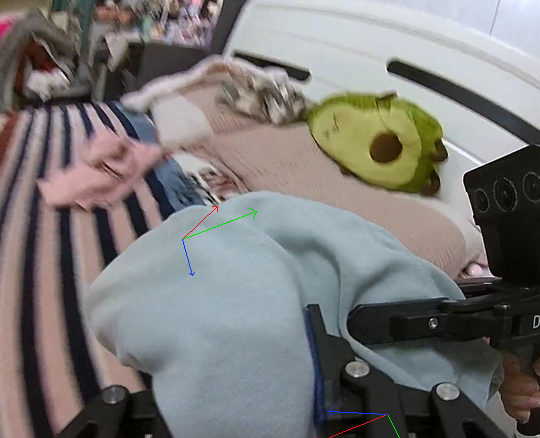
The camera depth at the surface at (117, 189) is 548mm.
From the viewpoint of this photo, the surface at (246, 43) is 1231mm away.
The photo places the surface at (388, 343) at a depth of 123mm.
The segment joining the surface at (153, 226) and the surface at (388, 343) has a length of 455mm.
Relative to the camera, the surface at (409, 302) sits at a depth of 130mm.
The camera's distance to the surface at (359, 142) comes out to 692mm.
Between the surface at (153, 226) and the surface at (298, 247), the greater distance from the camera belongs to the surface at (153, 226).
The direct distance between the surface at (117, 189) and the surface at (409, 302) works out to 572mm.
